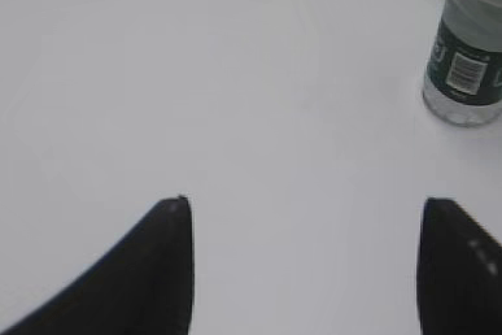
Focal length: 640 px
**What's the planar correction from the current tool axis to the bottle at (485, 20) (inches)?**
right: 4.5 inches, then down: 1.4 inches

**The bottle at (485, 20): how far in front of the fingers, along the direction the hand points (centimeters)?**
27.4 centimeters

